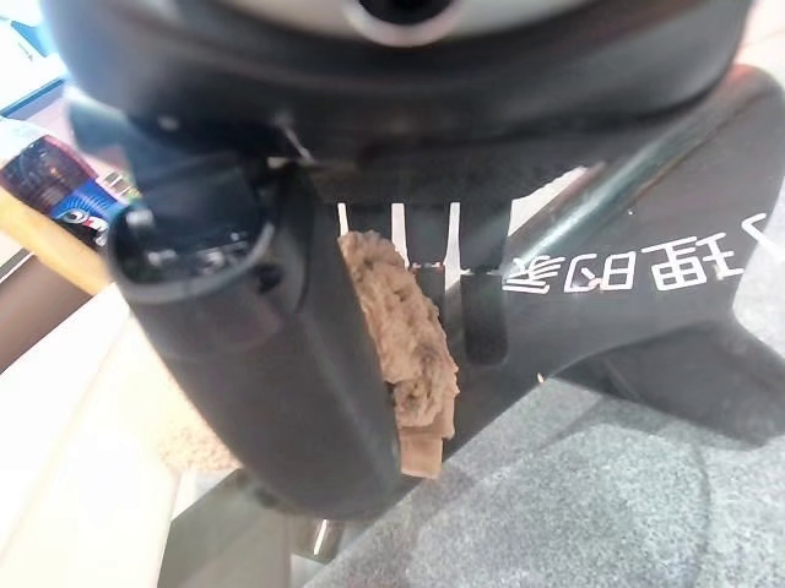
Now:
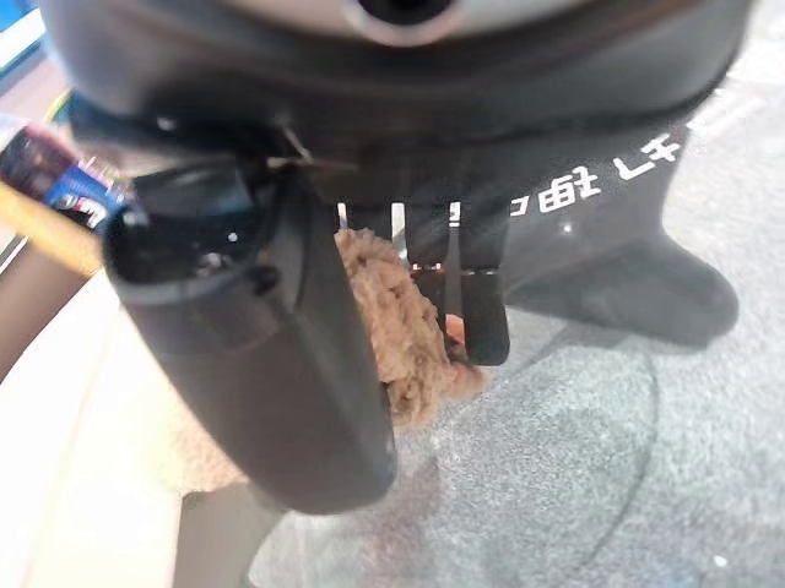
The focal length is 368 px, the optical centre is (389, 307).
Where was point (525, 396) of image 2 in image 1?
[552, 476]
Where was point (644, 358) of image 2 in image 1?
[692, 448]
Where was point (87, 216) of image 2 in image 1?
[97, 233]
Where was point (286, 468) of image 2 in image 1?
on the gripper
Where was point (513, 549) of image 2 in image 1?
out of view
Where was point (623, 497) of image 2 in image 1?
out of view
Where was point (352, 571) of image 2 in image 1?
out of view
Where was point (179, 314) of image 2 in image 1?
on the gripper
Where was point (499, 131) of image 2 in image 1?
on the gripper
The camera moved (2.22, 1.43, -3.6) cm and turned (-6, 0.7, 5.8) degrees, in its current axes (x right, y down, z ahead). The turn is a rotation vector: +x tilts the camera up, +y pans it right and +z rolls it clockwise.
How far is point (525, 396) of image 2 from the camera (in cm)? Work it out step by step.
Same point in image 1: (552, 476)
Lens distortion: small
Corrected for the turn = (552, 476) rotated by (6, -0.7, -5.8) degrees = (554, 415)
Disparity in x = 554 − 525 = 29 px
Pixels from centre = 554 − 389 = 165 px
Depth = (focal length × move right − pixels from centre × move ahead) ÷ disparity = (368 × 2.22 − 165 × (-3.6)) ÷ 29 = (816.96 − (-594)) ÷ 29 = 1410.96 ÷ 29 = 48.7 cm
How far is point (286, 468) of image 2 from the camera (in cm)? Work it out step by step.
Same point in image 1: it moves with the camera, so can't triangulate
Depth ≈ 7.3 cm
